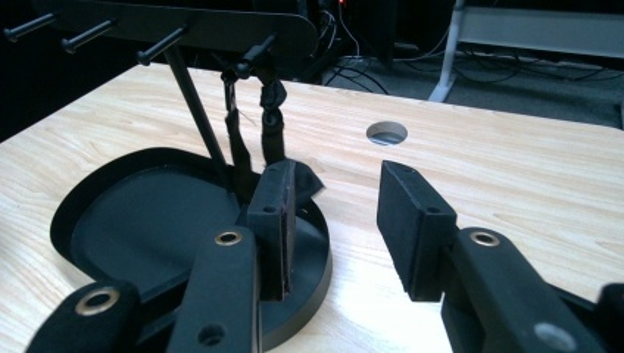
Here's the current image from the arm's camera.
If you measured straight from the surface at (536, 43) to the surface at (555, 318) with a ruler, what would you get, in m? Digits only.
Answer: 1.653
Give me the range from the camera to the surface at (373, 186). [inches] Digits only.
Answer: 13.2
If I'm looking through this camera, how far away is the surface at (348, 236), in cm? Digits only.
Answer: 29.3
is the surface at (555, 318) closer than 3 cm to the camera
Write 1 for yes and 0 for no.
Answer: 0
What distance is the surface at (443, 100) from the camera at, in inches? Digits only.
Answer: 60.4
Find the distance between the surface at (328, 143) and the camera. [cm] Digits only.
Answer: 39.5
